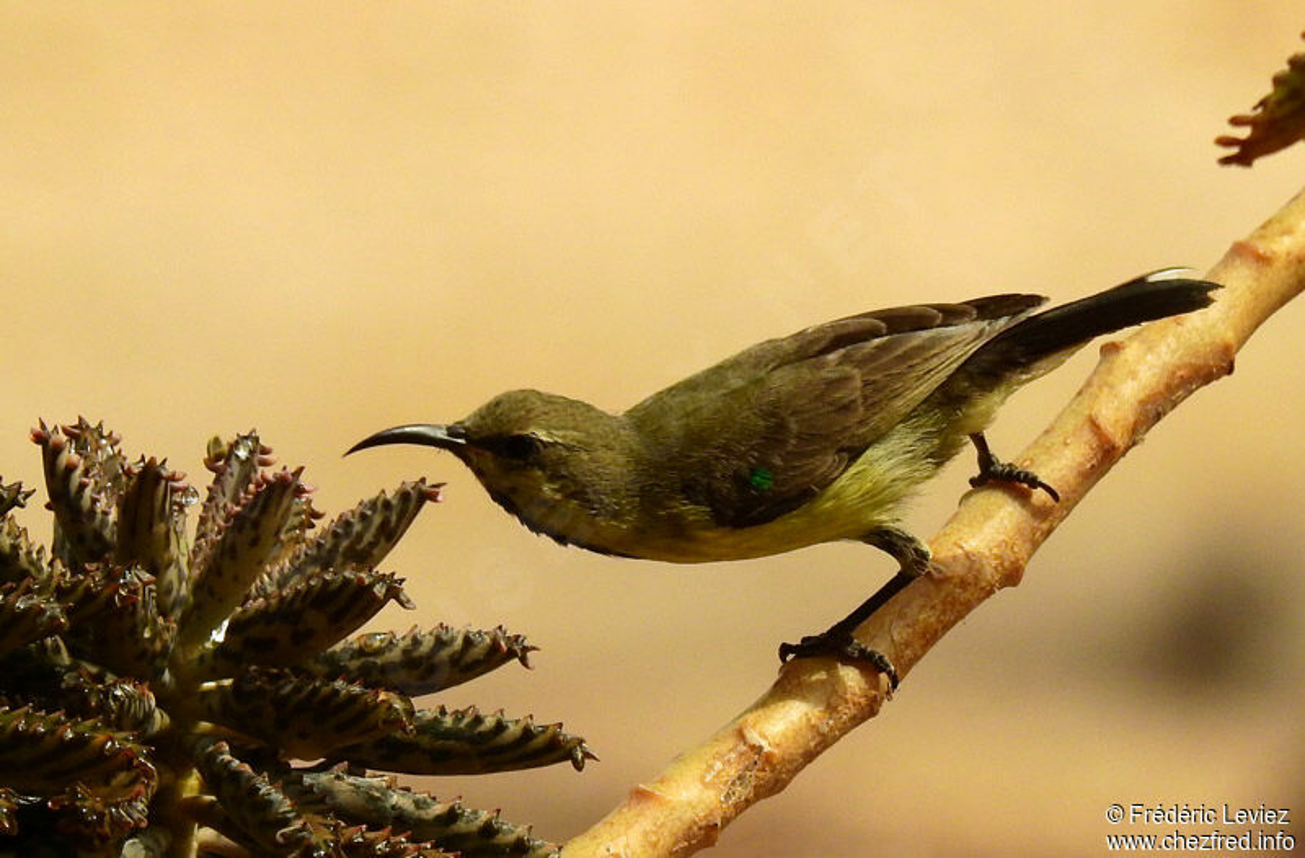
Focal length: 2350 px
The bird @ 790,439 — how long is it, in millimeters? No need to be exact. Number only.
114
What's the depth to the bird @ 790,439, in millimeters? No need to be exact. Number only.
311
